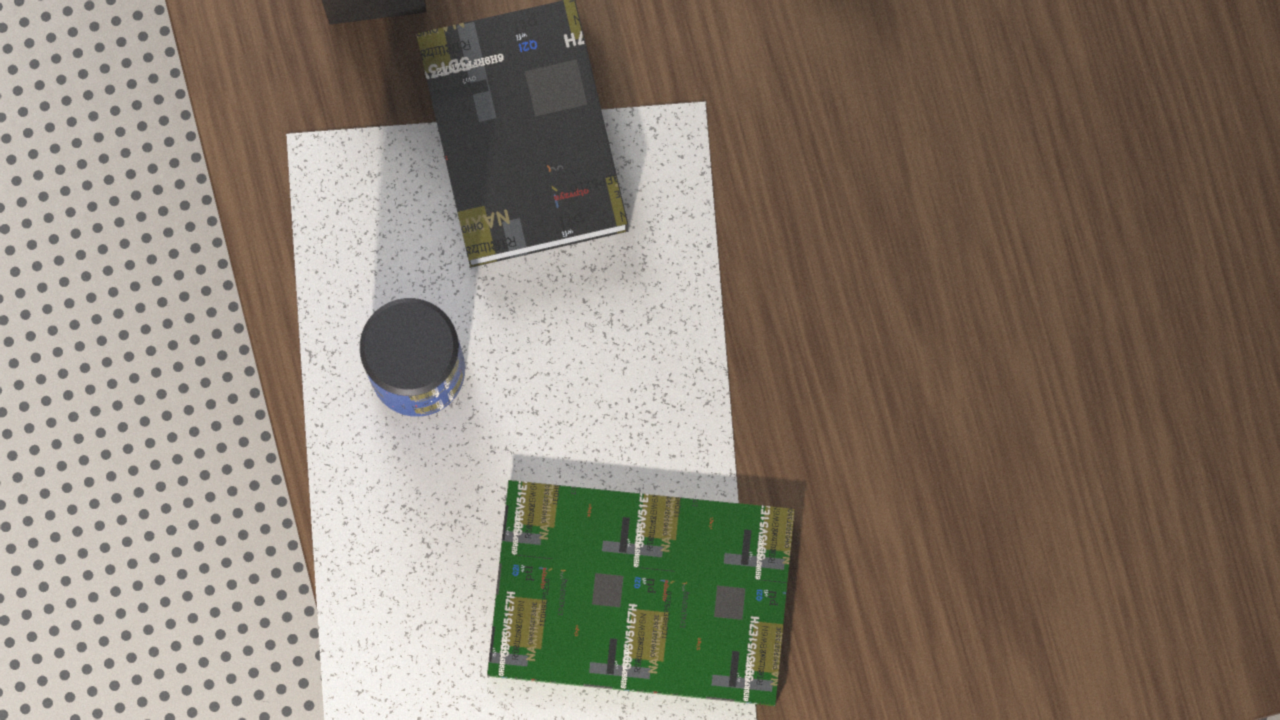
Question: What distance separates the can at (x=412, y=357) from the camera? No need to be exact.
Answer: Measured from the camera, the can at (x=412, y=357) is 2.9m away.

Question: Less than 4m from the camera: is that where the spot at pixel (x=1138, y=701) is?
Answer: yes

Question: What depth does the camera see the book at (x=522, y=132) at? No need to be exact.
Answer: In camera coordinates, the book at (x=522, y=132) has a depth of 3.1m.

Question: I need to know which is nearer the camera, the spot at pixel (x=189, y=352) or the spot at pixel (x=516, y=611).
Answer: Between the spot at pixel (x=189, y=352) and the spot at pixel (x=516, y=611), the one closer to the camera is the spot at pixel (x=516, y=611).

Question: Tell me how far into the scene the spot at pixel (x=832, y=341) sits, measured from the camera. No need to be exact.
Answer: The spot at pixel (x=832, y=341) appears at a camera distance of 3.1m.

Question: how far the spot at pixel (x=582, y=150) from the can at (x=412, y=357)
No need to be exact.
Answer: The distance of the spot at pixel (x=582, y=150) from the can at (x=412, y=357) is about 0.2m.

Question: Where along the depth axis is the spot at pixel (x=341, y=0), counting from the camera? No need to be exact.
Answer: The distance between the lens and the spot at pixel (x=341, y=0) is 3.0m.

